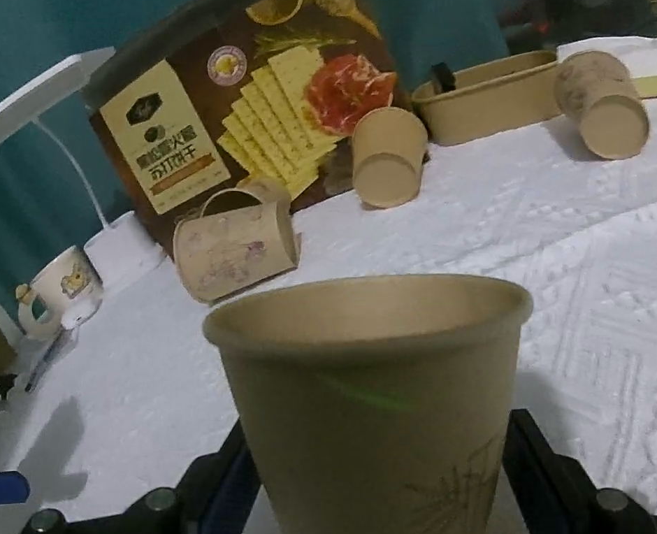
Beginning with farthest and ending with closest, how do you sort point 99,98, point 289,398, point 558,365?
point 99,98
point 558,365
point 289,398

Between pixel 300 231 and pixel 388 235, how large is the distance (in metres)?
0.12

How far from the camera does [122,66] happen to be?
0.39 meters

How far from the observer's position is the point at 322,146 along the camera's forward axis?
1.377 feet

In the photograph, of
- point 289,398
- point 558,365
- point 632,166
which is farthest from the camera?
point 632,166

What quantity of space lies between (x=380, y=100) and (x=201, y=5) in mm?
207

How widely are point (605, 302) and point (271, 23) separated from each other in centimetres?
36.4

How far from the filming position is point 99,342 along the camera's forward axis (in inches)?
16.71

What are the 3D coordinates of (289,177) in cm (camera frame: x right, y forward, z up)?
(-4.1, 44.2, 9.3)

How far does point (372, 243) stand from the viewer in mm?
317

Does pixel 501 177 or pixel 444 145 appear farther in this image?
pixel 444 145

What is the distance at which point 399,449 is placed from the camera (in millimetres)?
67

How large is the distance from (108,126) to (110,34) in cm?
16.5

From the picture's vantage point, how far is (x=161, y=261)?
555mm

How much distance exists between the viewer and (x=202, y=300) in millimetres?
340

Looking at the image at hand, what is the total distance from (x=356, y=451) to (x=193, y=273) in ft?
0.91

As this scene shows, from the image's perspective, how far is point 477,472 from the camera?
0.07 metres

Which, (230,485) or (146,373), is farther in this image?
(146,373)

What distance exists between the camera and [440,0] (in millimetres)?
406

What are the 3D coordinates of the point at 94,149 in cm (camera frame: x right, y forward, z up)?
(-35.9, 56.6, 18.2)

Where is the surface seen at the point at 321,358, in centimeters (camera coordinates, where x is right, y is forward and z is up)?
(-0.1, 6.4, -1.4)

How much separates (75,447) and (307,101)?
0.37m
